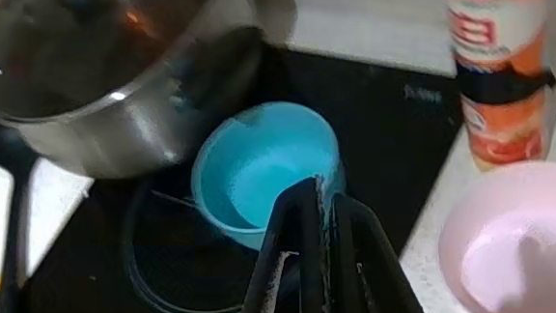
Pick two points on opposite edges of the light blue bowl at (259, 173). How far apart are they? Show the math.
True size ~ 12.0 cm
Opposite edges: (198, 213), (331, 127)
Size in pixels = sqrt((331 - 198)**2 + (213 - 127)**2) = 158 px
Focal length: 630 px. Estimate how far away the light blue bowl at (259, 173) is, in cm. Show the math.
Depth = focal length * true size / size in pixels = 630 * 12.0 / 158 = 47.8 cm
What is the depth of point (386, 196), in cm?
49.5
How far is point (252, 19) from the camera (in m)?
0.545
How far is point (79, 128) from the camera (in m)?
0.487
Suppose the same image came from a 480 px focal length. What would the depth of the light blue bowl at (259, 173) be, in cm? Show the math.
Depth = focal length * true size / size in pixels = 480 * 12.0 / 158 = 36.5 cm
